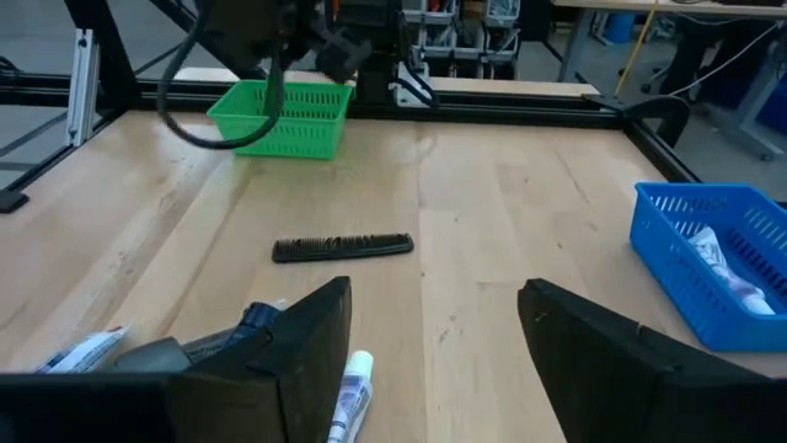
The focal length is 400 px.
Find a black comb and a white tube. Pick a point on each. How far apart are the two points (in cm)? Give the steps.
Black comb: at (335, 247), depth ≈ 36.0 cm
White tube: at (357, 380), depth ≈ 24.2 cm
Gap across the image ≈ 8.0 cm
Depth gap = 36.0 - 24.2 = 11.8 cm
Straight-line distance = √(gap across the image² + depth gap²) = √(8.0² + 11.8²) = 14.3 cm
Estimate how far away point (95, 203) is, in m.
0.404
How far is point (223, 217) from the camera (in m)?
0.394
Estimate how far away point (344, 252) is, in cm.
35.6
